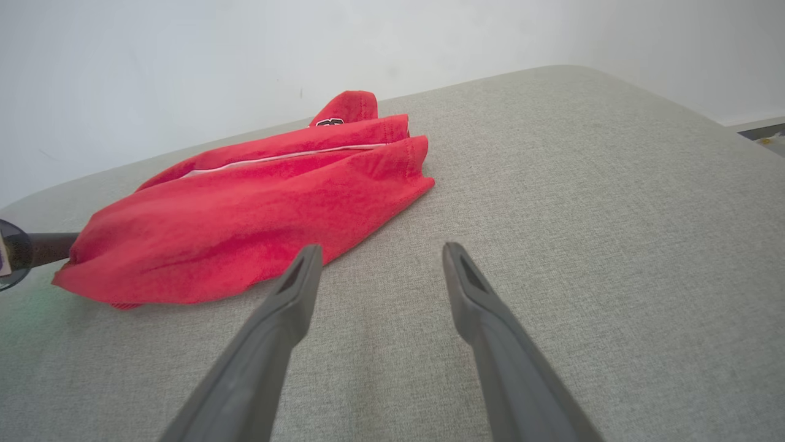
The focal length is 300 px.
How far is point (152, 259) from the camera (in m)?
0.184
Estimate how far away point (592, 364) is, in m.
0.145
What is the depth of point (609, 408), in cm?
13.3
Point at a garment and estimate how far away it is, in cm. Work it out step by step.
Position in the image: (245, 202)
Edge pixels: (68, 291), (427, 139)
Apparent size = √((427 - 68)² + (291 - 139)²) = 390 px
True size ≈ 26.8 cm
Depth = focal length × true size / apparent size = 300 × 26.8 / 390 = 20.6 cm
